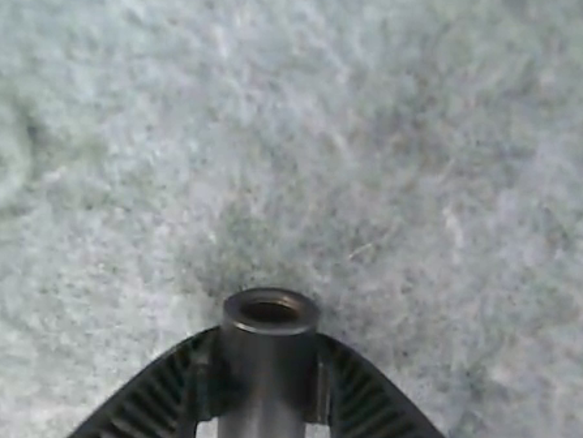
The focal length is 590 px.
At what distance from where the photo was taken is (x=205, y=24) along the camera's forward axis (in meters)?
0.107

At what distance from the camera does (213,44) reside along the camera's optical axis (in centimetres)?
10.8

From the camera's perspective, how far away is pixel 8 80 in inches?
4.36

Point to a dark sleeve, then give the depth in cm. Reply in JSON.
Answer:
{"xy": [262, 411], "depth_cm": 10.6}

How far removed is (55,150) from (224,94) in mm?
34

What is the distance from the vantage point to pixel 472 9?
104mm

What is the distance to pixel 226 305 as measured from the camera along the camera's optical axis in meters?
0.108

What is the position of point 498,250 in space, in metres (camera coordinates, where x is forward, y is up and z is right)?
(0.114, -0.006, 0.041)

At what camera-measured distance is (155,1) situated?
107mm

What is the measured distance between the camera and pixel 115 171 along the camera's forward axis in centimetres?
11.4

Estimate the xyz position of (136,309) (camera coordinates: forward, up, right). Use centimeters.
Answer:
(12.1, -1.9, -3.2)

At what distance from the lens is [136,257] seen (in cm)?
11.8

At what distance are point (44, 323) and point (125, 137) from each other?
0.142 ft

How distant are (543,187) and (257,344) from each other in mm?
61
